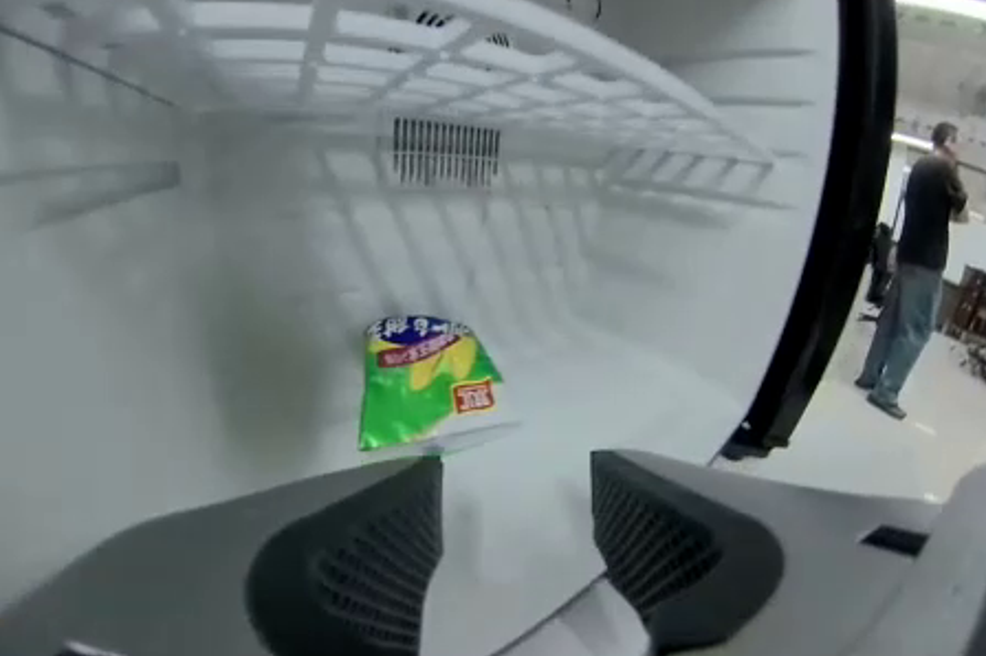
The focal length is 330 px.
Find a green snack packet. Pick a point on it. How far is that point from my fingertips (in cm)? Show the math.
Where the fingertips would meet: at (528, 448), depth ≈ 11.0 cm
Green snack packet: at (428, 381), depth ≈ 18.9 cm
Ahead = object depth - fingertip depth = 18.9 - 11.0 = 7.9 cm
Right of the fingertips ≈ -5.4 cm
Down from the fingertips ≈ -0.3 cm
Straight-line distance = sqrt(ahead^2 + right^2 + down^2) = sqrt(7.9^2 + (-5.4)^2 + (-0.3)^2) = 9.6 cm
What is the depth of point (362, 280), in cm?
20.5
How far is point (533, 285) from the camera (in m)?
0.301
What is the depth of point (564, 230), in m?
0.304
